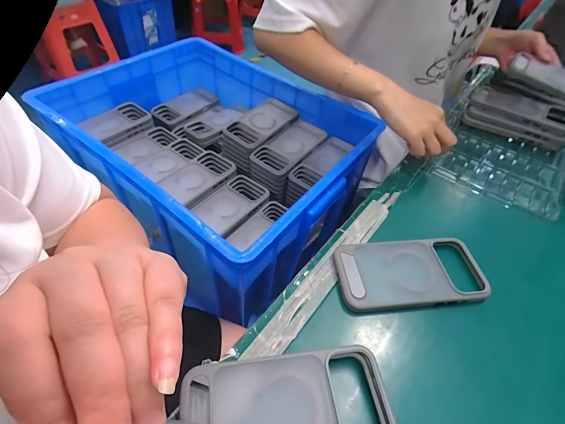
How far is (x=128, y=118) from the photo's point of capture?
675 millimetres

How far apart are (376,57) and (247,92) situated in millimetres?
319

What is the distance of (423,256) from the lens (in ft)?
1.196

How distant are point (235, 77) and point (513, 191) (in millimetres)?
619

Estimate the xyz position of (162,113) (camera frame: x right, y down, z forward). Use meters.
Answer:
(-0.295, -0.242, 0.772)

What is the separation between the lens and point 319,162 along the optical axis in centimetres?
61.7

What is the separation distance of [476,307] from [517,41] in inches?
20.39

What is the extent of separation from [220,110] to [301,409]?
72.9 cm

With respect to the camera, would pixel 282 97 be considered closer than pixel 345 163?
No

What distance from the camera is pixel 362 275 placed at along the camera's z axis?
0.348 metres

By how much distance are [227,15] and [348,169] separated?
205.8 cm

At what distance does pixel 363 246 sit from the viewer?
1.244 feet

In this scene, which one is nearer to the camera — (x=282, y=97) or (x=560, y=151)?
(x=560, y=151)

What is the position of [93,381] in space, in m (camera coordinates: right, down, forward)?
(-0.064, 0.057, 0.106)

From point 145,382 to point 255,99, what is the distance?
28.41 inches

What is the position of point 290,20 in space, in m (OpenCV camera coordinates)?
(0.013, -0.282, 0.459)

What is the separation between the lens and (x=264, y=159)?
24.14 inches

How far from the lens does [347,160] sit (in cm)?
52.7

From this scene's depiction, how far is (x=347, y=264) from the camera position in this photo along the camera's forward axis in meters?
0.360

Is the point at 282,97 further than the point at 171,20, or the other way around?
the point at 171,20

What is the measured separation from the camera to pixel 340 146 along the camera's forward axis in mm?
658

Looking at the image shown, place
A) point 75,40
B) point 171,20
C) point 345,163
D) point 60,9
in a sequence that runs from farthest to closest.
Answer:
1. point 171,20
2. point 75,40
3. point 60,9
4. point 345,163

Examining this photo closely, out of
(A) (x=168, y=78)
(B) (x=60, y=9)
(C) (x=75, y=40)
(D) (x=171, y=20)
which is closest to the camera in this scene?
(A) (x=168, y=78)
